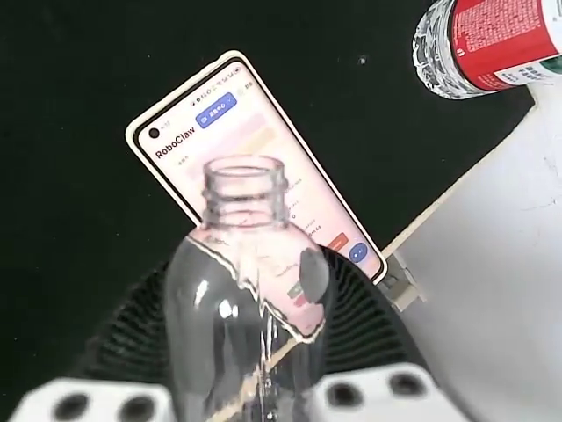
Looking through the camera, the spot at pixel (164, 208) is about 21.4cm away.
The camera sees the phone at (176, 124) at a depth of 21.2cm.
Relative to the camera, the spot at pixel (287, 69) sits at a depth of 23.2cm.
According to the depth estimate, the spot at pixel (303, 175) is 23.9cm from the camera.
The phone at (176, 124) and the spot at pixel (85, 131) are 4.4cm apart.
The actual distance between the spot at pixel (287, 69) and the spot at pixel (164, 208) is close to 10.6cm.
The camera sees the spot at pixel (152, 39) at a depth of 20.7cm.
